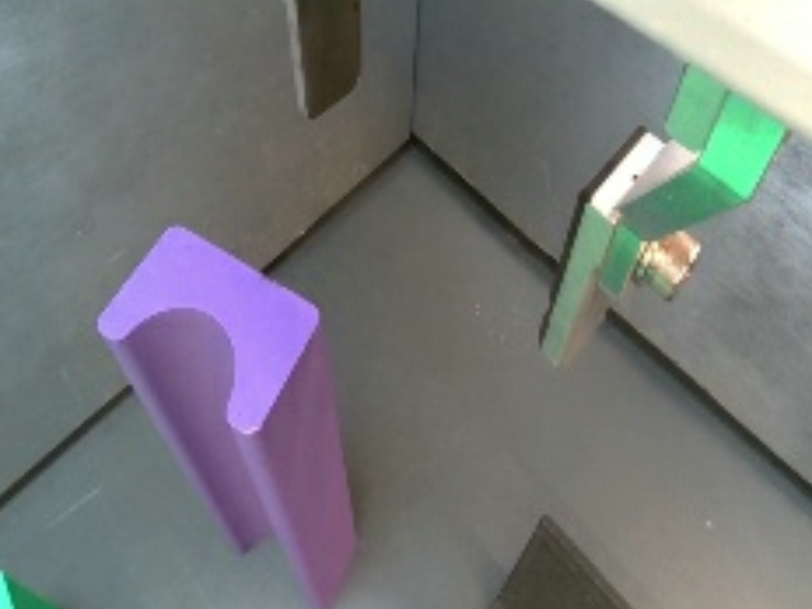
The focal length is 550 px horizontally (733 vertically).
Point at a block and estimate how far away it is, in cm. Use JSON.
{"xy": [239, 439], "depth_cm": 15.0}
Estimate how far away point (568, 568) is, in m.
0.242
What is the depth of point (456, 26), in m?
0.390
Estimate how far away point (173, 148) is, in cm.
32.2
